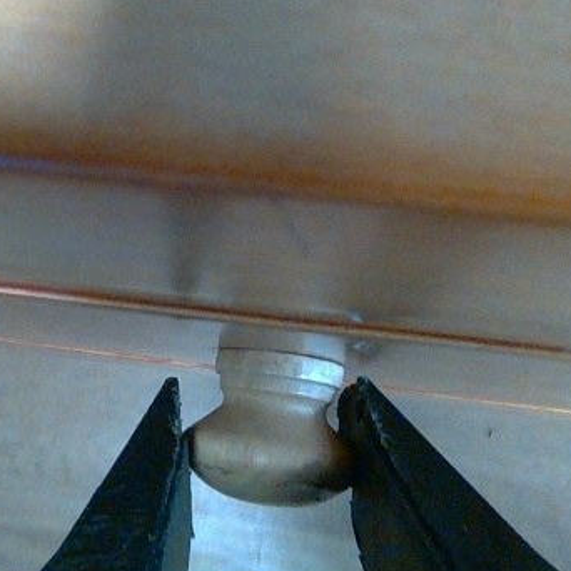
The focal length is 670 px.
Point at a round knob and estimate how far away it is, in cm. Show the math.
Location: (267, 448)
Edge pixels: (265, 502), (277, 352)
Apparent size = √((277 - 265)² + (502 - 352)²) = 150 px
True size ≈ 2.0 cm
Depth = focal length × true size / apparent size = 670 × 2.0 / 150 = 8.9 cm
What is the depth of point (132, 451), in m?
0.08
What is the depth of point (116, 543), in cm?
6.8
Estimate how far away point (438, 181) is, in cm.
6.2
